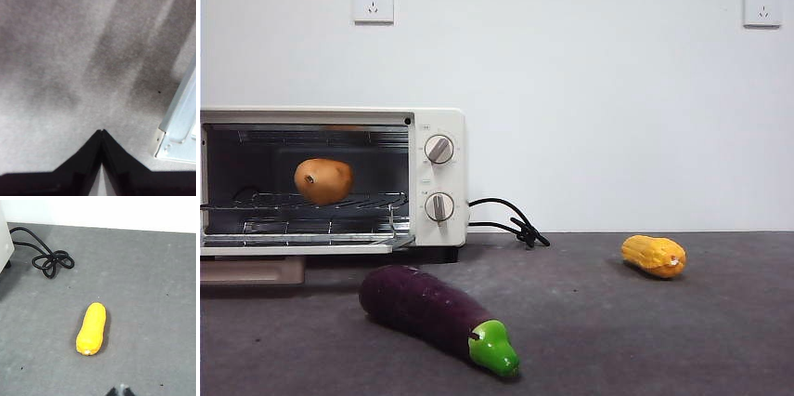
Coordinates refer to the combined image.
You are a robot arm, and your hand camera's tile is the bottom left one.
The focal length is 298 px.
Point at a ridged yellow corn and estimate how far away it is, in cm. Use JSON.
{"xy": [91, 328], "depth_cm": 53.9}
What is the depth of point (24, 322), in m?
0.600
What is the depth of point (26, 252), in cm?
76.9
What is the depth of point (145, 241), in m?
0.817
